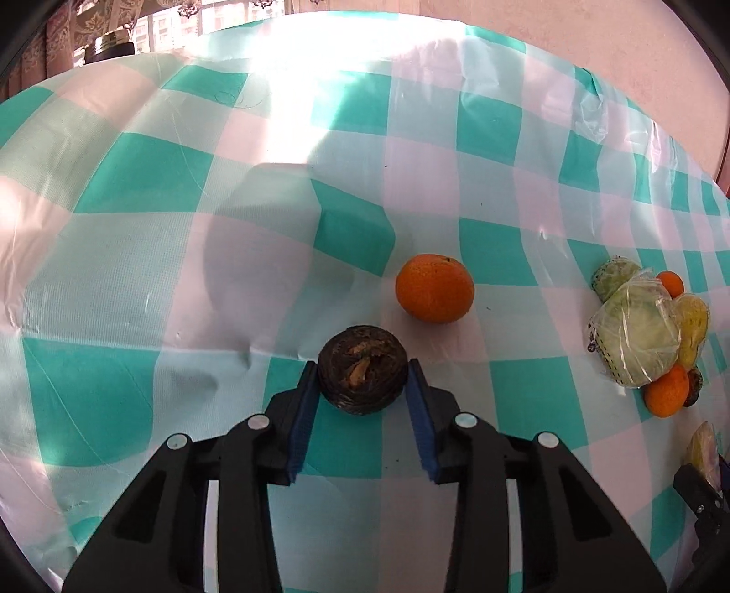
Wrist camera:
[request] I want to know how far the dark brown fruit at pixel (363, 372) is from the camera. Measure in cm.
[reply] 10.9 centimetres
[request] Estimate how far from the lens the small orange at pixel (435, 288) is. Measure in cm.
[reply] 13.7 centimetres
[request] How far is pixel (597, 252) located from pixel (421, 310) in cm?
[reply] 20.3 centimetres
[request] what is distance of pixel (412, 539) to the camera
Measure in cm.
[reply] 8.4 centimetres
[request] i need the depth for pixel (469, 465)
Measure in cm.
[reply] 6.1 centimetres
